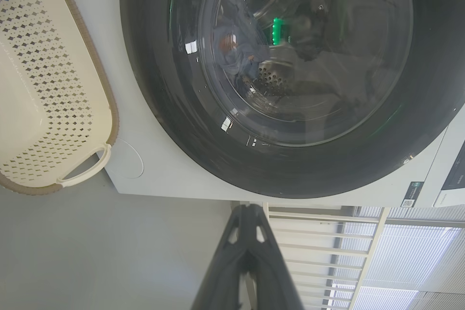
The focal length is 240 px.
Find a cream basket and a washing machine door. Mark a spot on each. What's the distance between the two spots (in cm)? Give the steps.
Cream basket: at (46, 72), depth ≈ 37.8 cm
Washing machine door: at (162, 111), depth ≈ 37.2 cm
Difference across the image ≈ 21.4 cm
Depth difference = 37.8 - 37.2 = 0.6 cm
Distance = √(difference across the image² + depth difference²) = √(21.4² + 0.6²) = 21.4 cm
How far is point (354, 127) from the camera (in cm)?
37.6
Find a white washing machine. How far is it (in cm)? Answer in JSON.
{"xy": [171, 181], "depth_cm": 51.9}
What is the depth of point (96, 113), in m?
0.412
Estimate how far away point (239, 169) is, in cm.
41.8
